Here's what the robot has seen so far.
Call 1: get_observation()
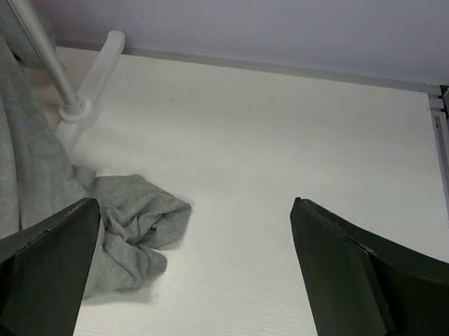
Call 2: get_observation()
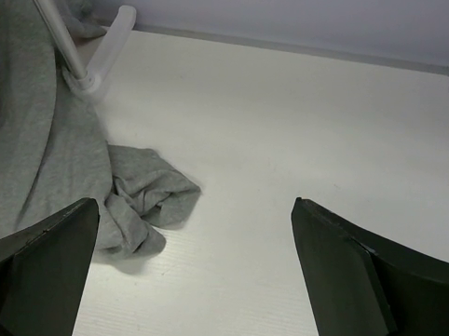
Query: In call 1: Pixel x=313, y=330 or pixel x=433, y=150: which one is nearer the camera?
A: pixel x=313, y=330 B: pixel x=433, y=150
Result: A
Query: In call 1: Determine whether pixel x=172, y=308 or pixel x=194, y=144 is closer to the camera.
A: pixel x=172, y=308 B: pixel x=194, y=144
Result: A
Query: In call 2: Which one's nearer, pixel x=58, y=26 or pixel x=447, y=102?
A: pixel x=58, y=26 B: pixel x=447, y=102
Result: A
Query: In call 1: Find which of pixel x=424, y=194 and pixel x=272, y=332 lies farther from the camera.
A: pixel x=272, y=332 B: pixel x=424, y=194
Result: B
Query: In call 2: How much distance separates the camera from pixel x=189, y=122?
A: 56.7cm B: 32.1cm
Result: A
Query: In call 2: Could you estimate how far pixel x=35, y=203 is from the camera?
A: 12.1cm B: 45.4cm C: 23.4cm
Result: B
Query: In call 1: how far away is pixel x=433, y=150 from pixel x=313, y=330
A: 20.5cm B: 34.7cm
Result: B
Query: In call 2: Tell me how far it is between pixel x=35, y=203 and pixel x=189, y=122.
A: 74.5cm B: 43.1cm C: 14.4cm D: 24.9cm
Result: D
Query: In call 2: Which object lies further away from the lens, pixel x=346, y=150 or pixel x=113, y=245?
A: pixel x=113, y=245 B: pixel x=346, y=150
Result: B
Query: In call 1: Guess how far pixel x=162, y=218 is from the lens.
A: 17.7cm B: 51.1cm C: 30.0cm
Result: B
